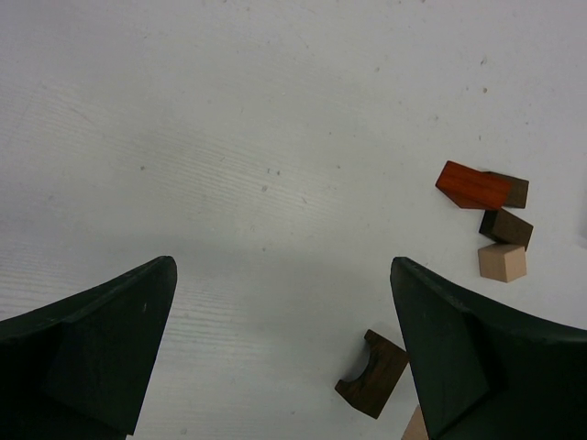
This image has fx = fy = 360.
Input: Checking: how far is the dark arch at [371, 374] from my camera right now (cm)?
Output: 29.2 centimeters
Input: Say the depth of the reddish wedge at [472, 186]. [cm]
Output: 32.5 centimeters
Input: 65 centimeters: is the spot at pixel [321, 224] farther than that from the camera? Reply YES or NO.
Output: NO
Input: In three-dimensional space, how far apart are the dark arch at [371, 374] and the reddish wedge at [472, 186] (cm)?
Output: 18.9 centimeters
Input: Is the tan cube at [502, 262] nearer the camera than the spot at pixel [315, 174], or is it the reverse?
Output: the spot at pixel [315, 174]
